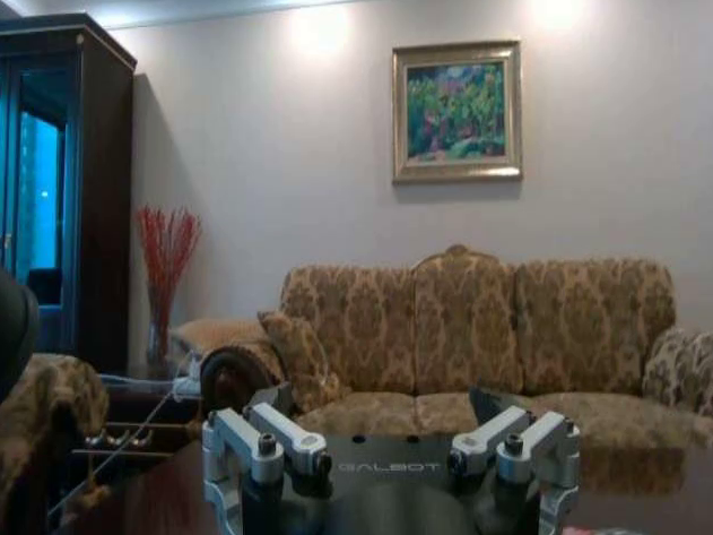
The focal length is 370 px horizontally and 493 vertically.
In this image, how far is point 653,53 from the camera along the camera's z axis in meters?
2.153

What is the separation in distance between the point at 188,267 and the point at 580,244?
244.1 centimetres

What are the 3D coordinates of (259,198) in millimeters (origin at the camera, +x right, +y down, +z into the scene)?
(-632, -337, 2401)

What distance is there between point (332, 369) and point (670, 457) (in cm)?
136.1

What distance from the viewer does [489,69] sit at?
7.380 feet

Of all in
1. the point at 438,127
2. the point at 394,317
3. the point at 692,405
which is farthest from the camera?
the point at 438,127

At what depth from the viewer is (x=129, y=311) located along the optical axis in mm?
2466

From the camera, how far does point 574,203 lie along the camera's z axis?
7.065 feet

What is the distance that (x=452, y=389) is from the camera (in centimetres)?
179.5

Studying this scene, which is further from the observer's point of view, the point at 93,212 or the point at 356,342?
the point at 93,212

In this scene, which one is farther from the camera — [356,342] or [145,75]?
[145,75]

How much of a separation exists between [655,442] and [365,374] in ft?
3.782

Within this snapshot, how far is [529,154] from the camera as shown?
7.244 ft

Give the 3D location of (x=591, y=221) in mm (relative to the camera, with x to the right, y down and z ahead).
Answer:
(1378, -204, 2133)

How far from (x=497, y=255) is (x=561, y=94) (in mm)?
826

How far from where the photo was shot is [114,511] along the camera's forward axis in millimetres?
607

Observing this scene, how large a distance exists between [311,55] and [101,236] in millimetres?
1564

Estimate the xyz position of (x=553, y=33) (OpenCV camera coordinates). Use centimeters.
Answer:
(120.4, -107.4, 223.8)

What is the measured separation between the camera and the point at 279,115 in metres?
2.425

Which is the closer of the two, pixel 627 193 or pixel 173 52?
pixel 627 193

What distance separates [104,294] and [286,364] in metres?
1.474

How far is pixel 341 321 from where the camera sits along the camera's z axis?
1947mm

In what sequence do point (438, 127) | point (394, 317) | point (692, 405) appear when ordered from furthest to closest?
point (438, 127)
point (394, 317)
point (692, 405)
